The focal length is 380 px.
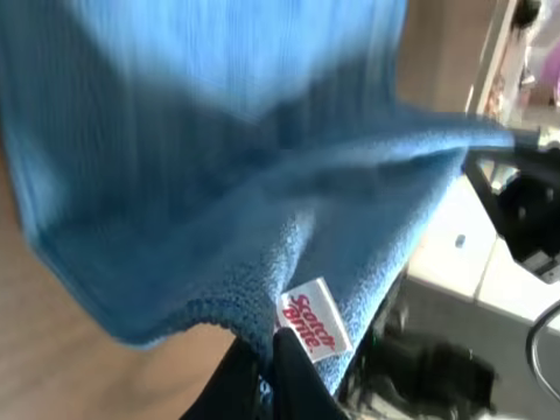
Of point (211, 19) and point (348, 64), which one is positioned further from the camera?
point (348, 64)

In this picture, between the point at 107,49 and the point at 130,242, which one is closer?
the point at 107,49

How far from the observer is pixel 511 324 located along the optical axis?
299.7cm

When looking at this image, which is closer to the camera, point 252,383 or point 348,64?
point 252,383

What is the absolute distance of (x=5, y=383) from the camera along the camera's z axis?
0.121 metres

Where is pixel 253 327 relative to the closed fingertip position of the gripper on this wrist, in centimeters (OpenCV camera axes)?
(-0.1, -0.7, -0.9)

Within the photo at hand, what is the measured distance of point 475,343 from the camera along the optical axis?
119.32 inches

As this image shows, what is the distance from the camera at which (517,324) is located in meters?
2.981

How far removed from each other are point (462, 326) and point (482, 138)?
3.307 metres

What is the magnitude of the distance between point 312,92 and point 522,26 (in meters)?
1.233

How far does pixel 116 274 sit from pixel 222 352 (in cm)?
13.2

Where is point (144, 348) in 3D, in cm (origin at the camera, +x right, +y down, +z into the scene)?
(-6.5, 6.6, 17.7)

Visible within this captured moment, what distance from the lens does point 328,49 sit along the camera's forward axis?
0.746ft

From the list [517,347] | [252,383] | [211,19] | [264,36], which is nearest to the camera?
[252,383]

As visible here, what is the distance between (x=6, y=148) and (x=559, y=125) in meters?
1.851

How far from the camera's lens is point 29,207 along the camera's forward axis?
109mm

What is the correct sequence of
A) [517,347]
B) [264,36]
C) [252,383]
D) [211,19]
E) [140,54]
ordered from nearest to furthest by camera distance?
[252,383], [140,54], [211,19], [264,36], [517,347]

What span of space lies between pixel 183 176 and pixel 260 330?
3.52 inches

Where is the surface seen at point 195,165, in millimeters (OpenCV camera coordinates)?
(-36, -19, 160)

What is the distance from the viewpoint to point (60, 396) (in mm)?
142

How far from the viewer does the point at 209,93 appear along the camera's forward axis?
0.156 m

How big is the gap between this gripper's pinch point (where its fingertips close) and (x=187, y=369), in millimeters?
141

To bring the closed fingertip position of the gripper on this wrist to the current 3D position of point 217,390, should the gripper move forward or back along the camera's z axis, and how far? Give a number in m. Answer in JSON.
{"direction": "back", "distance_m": 0.033}

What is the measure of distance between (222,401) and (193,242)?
10.2 centimetres

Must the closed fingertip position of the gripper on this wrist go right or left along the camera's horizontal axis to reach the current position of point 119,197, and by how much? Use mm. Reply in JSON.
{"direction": "left", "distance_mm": 53}

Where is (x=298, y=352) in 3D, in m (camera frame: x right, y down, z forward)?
(0.004, 0.029, 0.077)

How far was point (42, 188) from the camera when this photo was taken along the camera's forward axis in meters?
0.111
